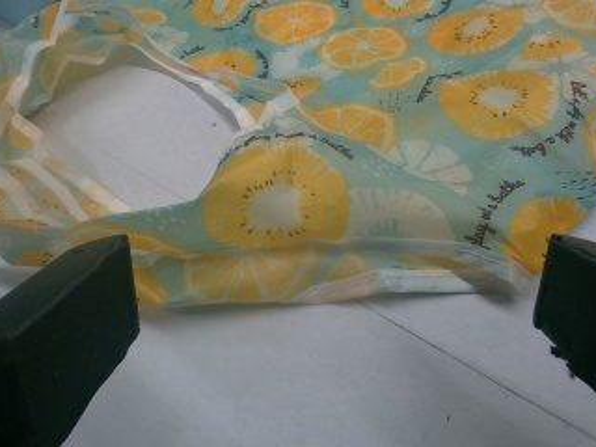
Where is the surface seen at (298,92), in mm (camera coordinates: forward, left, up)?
(212, 0, 69)

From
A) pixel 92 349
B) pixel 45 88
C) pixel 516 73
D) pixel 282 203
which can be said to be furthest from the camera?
pixel 45 88

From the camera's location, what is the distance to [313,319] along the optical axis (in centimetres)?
14.3

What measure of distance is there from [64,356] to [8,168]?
14.9cm

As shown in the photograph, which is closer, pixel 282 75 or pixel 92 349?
pixel 92 349

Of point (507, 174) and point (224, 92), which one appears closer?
point (507, 174)

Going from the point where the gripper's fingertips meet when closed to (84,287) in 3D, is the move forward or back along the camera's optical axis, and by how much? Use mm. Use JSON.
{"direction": "back", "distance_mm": 42}

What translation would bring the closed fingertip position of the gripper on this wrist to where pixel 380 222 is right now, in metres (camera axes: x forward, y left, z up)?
(0.020, -0.019, 0.007)

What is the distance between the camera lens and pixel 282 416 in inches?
5.01

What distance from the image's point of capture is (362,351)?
5.29 inches

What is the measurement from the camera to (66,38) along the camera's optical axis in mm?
232

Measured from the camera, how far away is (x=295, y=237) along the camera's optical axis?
13.4 cm

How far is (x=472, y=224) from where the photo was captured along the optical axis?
132 mm

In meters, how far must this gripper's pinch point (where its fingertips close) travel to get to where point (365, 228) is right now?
0.026

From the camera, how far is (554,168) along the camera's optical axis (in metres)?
0.148

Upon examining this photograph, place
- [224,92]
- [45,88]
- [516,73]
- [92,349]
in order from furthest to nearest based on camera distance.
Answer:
[45,88]
[224,92]
[516,73]
[92,349]

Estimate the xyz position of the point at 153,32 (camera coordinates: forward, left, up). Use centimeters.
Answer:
(26.7, 9.6, 12.7)

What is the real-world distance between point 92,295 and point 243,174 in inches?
2.56

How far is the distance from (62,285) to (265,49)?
0.686 feet

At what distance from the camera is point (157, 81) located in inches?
9.69

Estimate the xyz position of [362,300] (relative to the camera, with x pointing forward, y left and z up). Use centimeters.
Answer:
(14.4, -2.3, -2.7)

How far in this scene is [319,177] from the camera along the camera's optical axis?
5.20 inches

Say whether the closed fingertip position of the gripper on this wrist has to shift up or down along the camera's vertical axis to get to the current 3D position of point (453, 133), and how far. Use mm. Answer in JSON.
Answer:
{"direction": "up", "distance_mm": 44}

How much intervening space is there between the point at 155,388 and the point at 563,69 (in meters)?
0.210

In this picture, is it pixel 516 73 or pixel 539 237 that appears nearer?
pixel 539 237

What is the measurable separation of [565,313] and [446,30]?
191mm

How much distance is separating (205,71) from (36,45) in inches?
3.63
